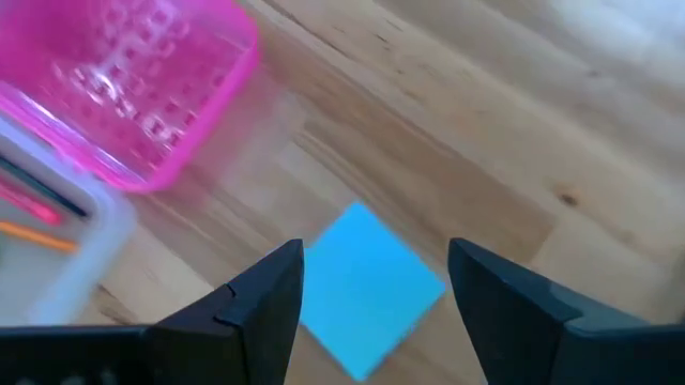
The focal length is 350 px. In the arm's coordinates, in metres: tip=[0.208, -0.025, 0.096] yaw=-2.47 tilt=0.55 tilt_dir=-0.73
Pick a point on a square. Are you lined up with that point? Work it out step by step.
Square: at (369, 291)
Where the gripper would land: (382, 256)
Offset right in the image ≈ -0.008 m
Offset up in the image ≈ -0.022 m
Image right, in the arm's axes = (cos(yaw), sin(yaw)) = (cos(-2.47), sin(-2.47)) = (-0.783, -0.622)
Image up, in the arm's axes = (-sin(yaw), cos(yaw)) = (0.622, -0.783)
Move = offset right × image right + offset up × image up = -0.008 × (-0.783, -0.622) + (-0.022) × (0.622, -0.783) = (-0.007, 0.022) m
New position = tip + move = (0.208, -0.025) + (-0.007, 0.022) = (0.201, -0.003) m
Length of the move = √((-0.007)² + 0.022²) = 0.023 m
Lined up (within 0.02 m)? 0.023 ≥ 0.02, so no
